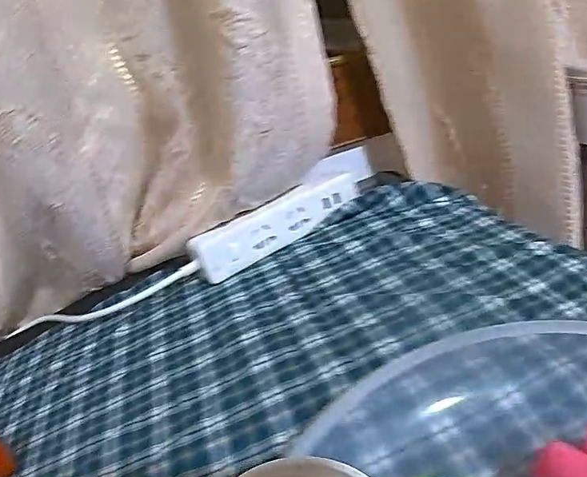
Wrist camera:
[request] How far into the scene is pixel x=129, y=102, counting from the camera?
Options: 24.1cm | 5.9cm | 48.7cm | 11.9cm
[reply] 48.7cm
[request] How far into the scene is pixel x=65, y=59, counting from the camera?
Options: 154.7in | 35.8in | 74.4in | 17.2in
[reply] 17.2in
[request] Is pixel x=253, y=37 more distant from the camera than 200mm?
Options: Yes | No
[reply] Yes
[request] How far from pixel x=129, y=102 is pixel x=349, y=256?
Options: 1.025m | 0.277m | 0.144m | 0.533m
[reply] 0.277m
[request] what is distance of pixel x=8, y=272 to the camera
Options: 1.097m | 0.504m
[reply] 0.504m
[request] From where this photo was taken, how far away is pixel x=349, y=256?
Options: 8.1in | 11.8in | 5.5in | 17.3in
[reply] 17.3in
